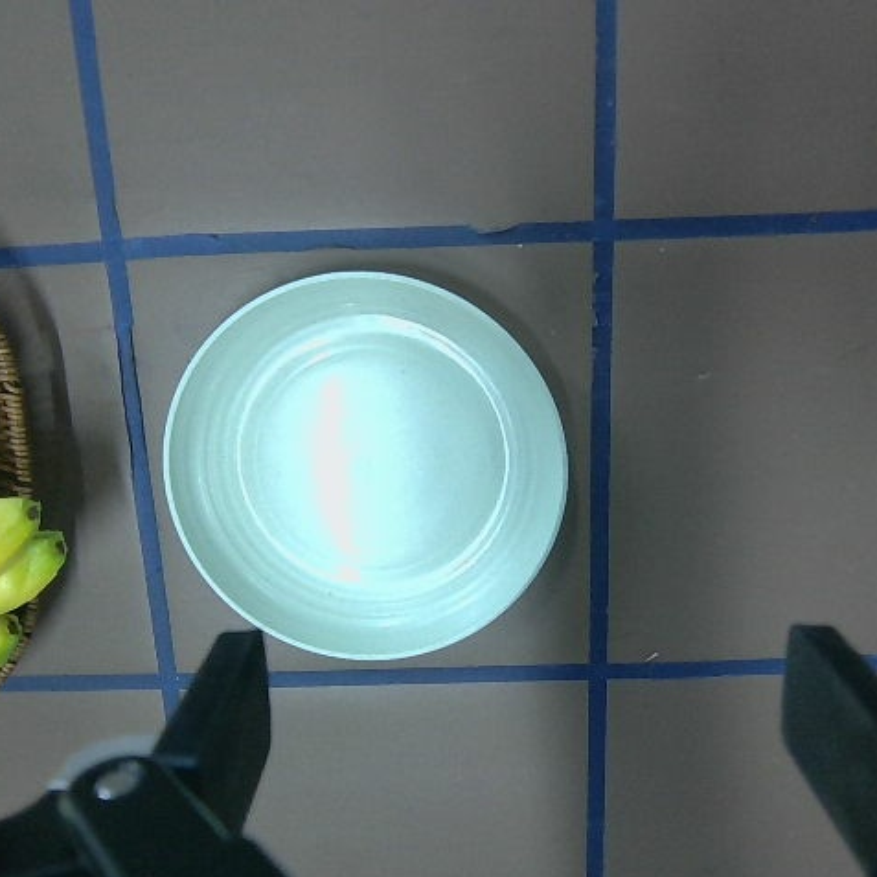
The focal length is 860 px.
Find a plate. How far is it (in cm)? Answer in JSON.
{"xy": [364, 451], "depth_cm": 43.7}
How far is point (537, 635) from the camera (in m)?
0.470
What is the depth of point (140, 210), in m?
0.415
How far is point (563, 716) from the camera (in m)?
0.482
